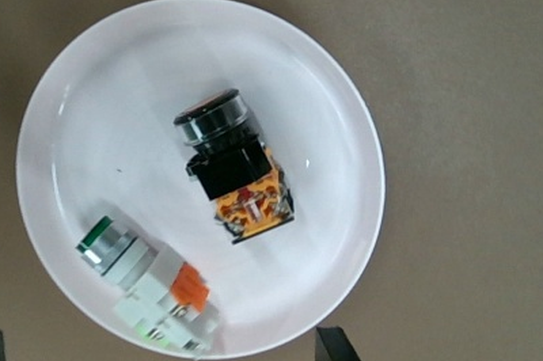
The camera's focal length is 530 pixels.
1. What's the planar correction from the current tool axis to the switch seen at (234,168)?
Move the gripper 3.0 centimeters right and 4.0 centimeters up.
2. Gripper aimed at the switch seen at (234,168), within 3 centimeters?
No.
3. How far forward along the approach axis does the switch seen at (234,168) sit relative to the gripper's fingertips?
Around 8.2 centimeters to go.
